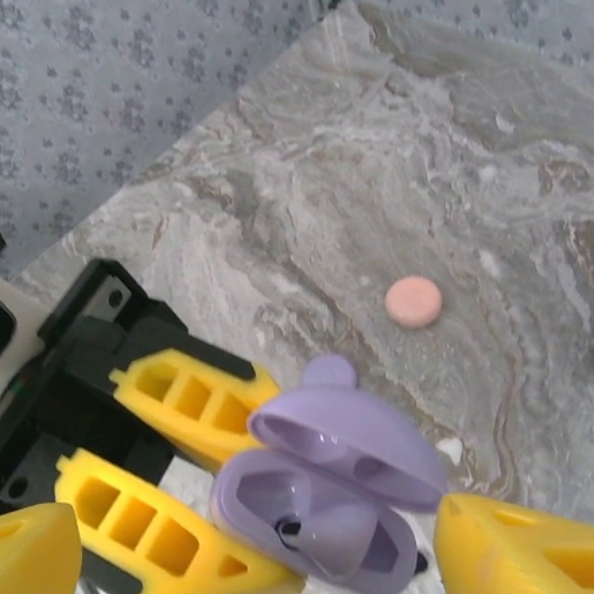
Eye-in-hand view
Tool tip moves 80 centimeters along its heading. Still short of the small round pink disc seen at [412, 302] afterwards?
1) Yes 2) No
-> 2
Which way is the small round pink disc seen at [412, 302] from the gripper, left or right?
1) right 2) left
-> 1
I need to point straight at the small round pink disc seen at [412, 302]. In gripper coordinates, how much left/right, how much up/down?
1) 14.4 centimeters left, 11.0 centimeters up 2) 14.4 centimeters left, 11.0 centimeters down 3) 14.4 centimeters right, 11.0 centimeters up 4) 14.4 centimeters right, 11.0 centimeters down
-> 4
